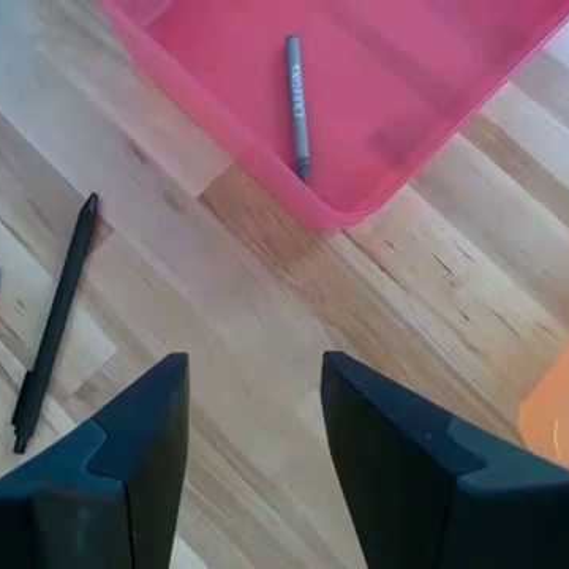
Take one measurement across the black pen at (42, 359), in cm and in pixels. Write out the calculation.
True size ≈ 14.5 cm
Edge pixels: (14, 451), (95, 194)
Size in pixels = √((95 − 14)² + (451 − 194)²) = 269 px
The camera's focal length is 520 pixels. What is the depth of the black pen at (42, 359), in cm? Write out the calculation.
Distance = focal length × true size / size in pixels = 520 × 14.5 / 269 = 28.0 cm
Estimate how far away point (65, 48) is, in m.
0.310
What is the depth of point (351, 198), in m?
0.289
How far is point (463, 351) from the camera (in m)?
0.275
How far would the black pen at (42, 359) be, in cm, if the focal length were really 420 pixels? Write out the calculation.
Distance = focal length × true size / size in pixels = 420 × 14.5 / 269 = 22.6 cm
